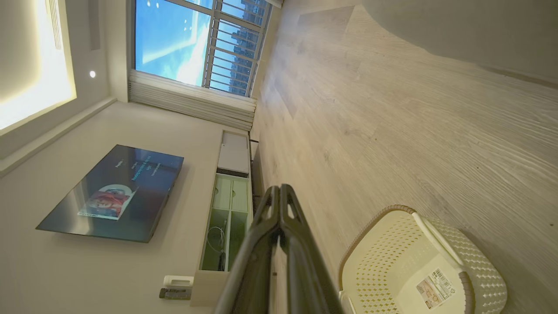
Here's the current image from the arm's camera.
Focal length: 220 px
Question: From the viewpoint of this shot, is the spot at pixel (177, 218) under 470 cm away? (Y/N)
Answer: Y.

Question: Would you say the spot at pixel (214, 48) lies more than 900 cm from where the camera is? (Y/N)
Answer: N.

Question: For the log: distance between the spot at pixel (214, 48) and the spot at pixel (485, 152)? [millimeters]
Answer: Roughly 4095 mm.

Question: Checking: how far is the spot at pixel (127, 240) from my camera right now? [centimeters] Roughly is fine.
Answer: Roughly 154 cm.

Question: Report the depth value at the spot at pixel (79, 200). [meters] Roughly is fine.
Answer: Roughly 1.67 m.

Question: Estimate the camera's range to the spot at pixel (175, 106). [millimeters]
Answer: Roughly 3764 mm.

